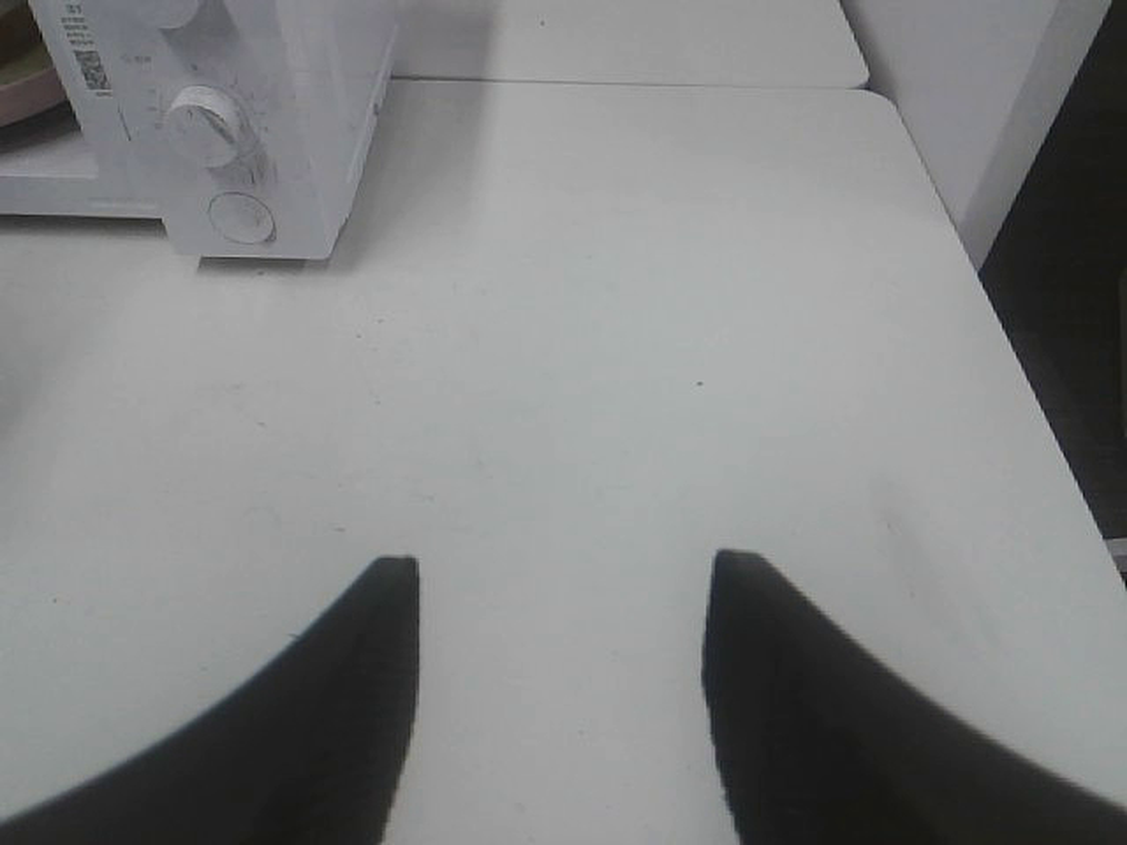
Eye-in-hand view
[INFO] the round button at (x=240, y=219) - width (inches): 1.4
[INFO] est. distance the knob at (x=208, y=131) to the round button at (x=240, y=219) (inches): 2.8
